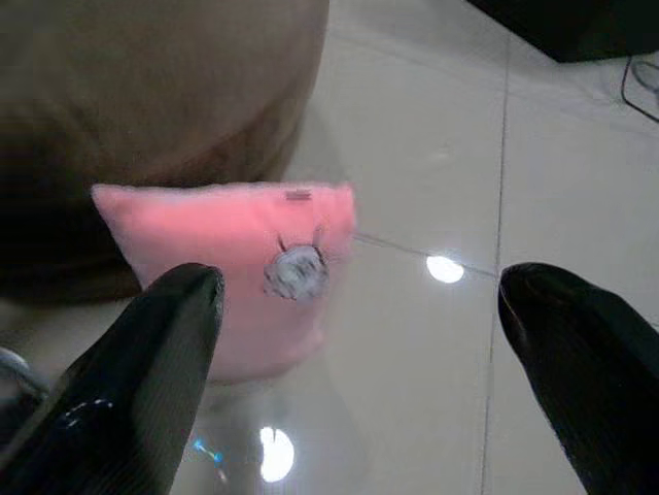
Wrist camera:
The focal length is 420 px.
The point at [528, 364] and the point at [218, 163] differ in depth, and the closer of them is the point at [528, 364].
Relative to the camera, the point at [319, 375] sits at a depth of 0.70 m.
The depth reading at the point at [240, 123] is 0.50 m.
